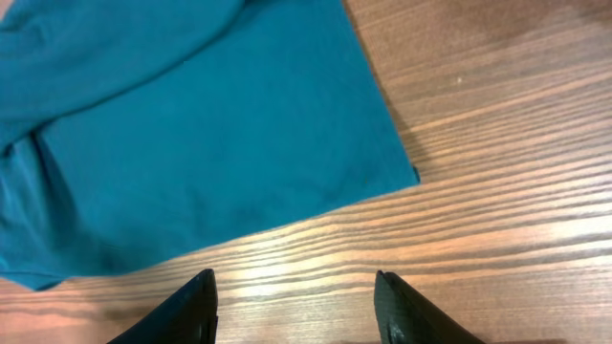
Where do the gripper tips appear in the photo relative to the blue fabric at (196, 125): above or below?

below

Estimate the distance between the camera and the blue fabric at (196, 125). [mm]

325

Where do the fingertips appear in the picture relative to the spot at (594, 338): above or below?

above

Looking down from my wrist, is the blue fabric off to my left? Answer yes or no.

yes

